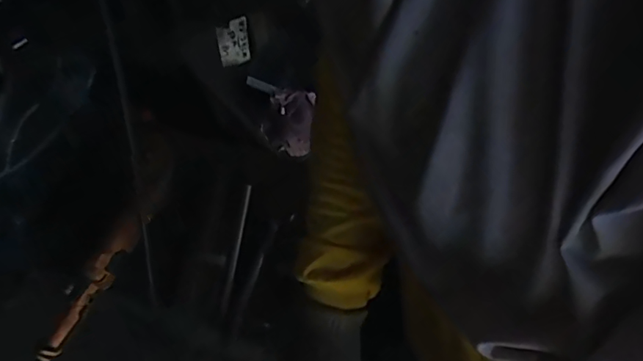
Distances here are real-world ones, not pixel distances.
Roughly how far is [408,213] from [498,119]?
0.297ft

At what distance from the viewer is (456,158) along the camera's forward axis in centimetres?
23.5

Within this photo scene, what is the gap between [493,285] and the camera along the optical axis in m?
0.263

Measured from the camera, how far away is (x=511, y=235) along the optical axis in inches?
9.31

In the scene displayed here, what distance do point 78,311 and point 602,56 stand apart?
82.8 centimetres

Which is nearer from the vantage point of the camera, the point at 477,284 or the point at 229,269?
the point at 477,284

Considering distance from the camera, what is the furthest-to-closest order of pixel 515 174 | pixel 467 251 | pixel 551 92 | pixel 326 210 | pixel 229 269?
pixel 229 269 → pixel 326 210 → pixel 467 251 → pixel 515 174 → pixel 551 92

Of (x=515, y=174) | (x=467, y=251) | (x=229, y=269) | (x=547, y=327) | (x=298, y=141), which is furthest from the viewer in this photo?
(x=298, y=141)

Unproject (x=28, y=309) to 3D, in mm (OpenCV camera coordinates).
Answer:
(-615, 271, 1099)

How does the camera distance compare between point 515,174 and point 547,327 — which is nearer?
point 515,174

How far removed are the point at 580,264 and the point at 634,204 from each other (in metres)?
0.044

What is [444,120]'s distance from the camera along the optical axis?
0.749 feet

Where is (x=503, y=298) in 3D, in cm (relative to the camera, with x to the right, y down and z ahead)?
(9.1, 5.9, 26.1)

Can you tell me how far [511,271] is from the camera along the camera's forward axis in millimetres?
248

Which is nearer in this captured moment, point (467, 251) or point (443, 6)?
point (443, 6)

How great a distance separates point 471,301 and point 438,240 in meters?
0.038

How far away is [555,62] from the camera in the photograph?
0.614ft

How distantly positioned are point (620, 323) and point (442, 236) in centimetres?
9.0

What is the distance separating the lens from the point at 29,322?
44.35 inches

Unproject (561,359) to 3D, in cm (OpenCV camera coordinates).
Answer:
(10.8, 8.1, 23.6)

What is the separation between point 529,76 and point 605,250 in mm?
75

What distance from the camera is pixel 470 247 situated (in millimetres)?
264

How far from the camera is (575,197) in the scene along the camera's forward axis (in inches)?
7.81
